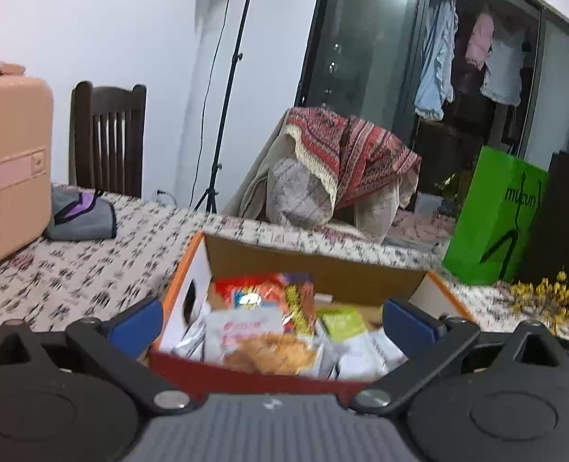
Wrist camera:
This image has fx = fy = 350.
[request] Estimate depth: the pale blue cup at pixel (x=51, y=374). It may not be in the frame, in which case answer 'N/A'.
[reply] N/A
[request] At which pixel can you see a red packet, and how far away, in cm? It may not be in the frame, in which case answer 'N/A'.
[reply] (x=265, y=293), 34.2 cm
